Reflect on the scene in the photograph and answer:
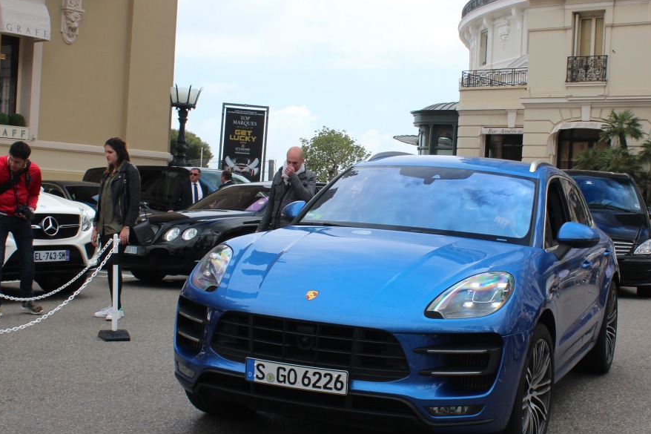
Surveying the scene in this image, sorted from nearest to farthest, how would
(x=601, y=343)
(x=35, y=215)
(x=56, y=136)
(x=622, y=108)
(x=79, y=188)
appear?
1. (x=601, y=343)
2. (x=35, y=215)
3. (x=79, y=188)
4. (x=56, y=136)
5. (x=622, y=108)

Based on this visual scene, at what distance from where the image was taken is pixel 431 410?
13.6 feet

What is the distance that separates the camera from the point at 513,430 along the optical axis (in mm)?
4412

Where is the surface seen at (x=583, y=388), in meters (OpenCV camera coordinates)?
(1.91, 1.27, 6.71)

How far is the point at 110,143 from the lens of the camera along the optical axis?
9.19m

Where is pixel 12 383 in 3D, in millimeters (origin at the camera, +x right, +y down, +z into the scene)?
(-2098, 1116, 6262)

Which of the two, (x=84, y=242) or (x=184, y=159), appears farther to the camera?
(x=184, y=159)

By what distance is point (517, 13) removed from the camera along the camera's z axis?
1848 inches

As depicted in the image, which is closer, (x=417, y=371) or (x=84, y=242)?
(x=417, y=371)

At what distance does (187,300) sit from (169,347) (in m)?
3.02

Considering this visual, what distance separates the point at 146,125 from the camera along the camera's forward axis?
23.5 meters

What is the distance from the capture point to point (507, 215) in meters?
5.51

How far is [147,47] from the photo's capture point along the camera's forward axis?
23.3 m

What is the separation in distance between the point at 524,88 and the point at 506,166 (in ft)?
113

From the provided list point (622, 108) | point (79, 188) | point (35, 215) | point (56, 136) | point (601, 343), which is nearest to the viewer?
point (601, 343)

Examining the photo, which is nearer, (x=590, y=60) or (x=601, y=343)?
(x=601, y=343)

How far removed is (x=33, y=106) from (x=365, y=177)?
649 inches

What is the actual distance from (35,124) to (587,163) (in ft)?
61.5

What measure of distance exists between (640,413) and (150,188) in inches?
457

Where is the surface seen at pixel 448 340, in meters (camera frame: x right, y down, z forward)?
(0.57, 0.57, 4.20)

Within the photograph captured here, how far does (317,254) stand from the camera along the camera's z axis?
4.80m

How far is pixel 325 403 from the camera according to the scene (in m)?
4.19

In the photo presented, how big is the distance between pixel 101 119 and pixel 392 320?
63.8 ft
